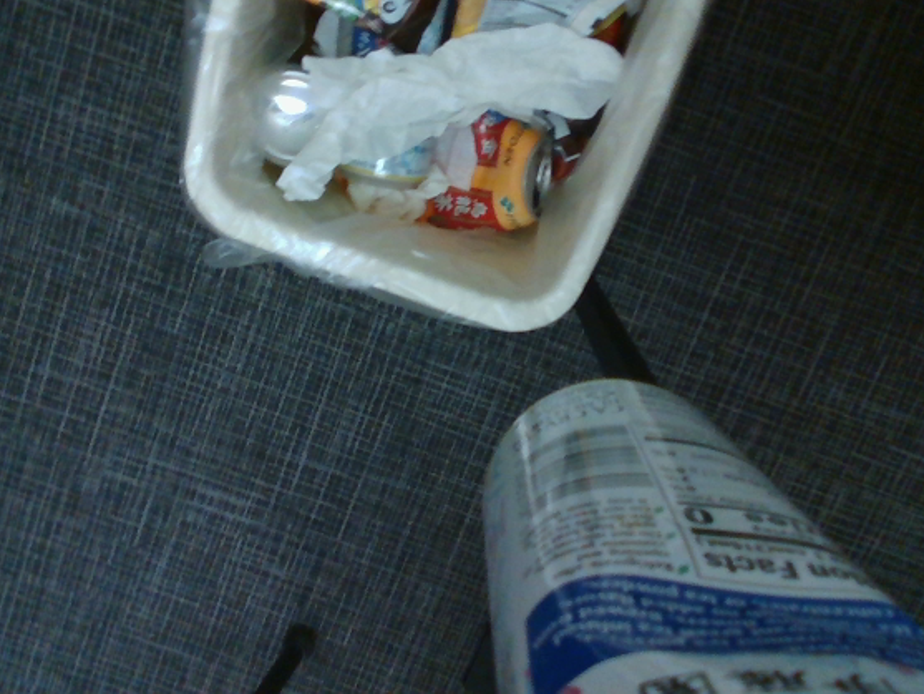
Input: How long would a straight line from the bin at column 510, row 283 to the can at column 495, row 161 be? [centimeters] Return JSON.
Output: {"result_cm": 8.8}
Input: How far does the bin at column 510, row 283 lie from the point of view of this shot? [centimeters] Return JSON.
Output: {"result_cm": 53.2}
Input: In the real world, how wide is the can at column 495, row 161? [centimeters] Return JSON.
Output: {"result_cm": 6.8}
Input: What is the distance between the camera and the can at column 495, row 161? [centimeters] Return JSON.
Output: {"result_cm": 58.4}
